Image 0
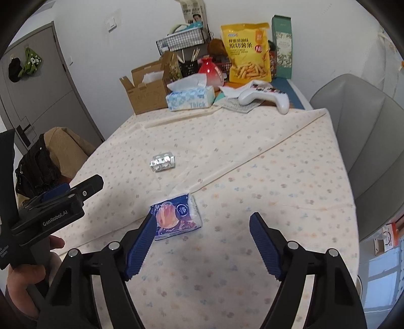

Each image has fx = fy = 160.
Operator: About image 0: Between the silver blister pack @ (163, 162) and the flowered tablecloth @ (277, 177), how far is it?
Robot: 8.2 inches
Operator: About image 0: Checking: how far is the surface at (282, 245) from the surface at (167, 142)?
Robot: 13.3 inches
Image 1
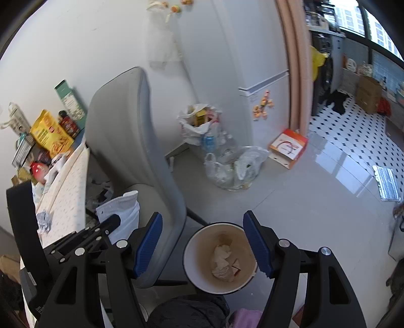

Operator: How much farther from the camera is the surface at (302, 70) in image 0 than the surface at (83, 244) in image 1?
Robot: 18.2 inches
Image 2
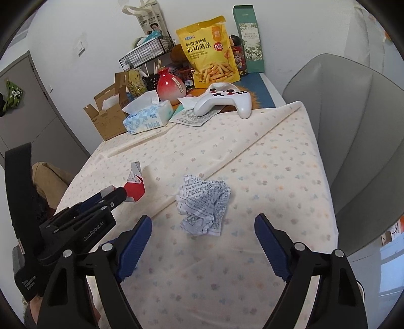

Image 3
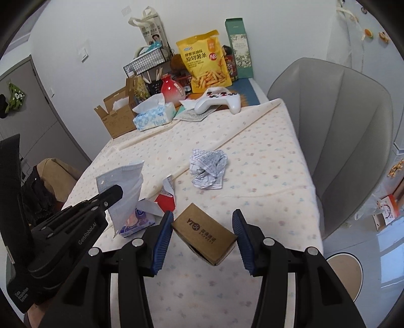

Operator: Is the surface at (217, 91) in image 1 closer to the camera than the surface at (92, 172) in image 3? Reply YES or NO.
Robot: NO
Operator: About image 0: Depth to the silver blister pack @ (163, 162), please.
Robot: 11.1 inches
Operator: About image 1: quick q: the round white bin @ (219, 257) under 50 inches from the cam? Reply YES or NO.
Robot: YES
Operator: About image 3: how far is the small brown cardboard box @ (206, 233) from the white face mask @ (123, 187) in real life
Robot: 5.3 inches
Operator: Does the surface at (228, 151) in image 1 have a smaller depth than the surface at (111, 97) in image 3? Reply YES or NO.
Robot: NO
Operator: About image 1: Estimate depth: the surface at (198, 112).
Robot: 40.1 inches
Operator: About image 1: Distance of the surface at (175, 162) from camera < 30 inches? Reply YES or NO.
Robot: NO
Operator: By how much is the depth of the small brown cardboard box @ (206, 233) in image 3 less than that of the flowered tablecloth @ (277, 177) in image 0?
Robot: 5.6 inches
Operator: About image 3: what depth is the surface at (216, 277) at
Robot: 6.6 inches
